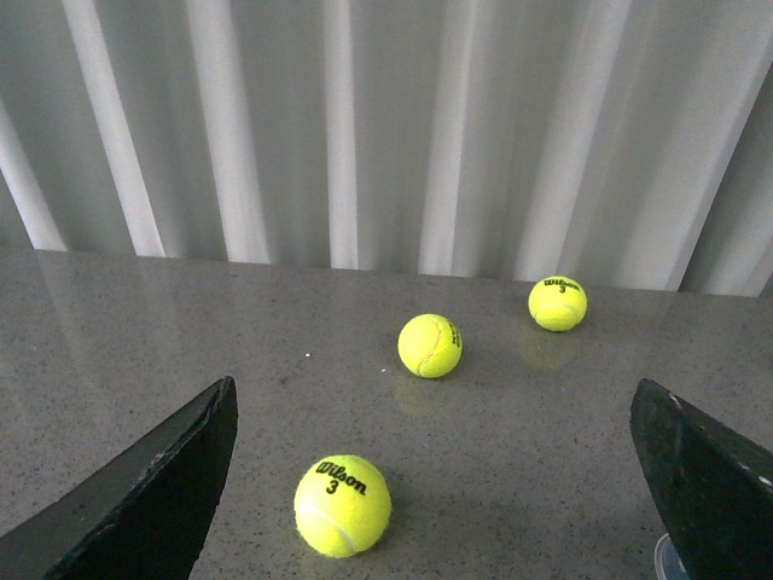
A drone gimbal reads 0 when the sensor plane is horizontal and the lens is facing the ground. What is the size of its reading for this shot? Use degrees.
60 deg.
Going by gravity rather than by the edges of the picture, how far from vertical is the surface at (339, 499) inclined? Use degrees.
61 deg.
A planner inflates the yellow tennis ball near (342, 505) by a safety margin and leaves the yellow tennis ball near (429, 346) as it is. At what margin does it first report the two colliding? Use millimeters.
152 mm.
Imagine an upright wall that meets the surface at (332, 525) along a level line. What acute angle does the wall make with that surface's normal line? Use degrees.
56 deg.
